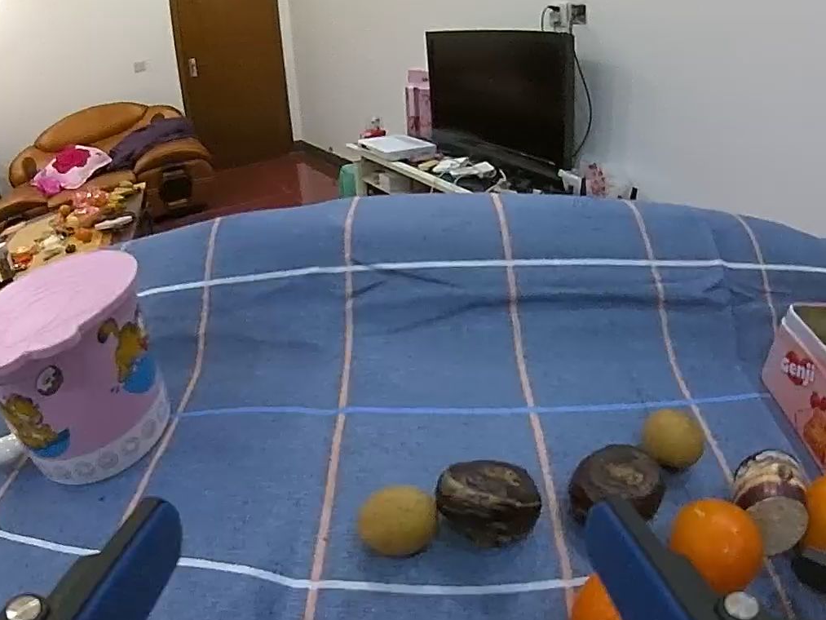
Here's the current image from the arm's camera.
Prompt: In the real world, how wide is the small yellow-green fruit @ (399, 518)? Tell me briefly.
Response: The small yellow-green fruit @ (399, 518) measures 2.7 cm across.

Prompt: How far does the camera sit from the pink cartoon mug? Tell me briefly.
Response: The depth of the pink cartoon mug is 17.0 cm.

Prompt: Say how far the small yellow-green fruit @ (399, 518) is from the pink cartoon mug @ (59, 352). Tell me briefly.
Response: Between the small yellow-green fruit @ (399, 518) and the pink cartoon mug @ (59, 352), the distance is 14.6 cm.

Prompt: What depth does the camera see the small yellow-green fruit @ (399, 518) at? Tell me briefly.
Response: The depth of the small yellow-green fruit @ (399, 518) is 16.5 cm.

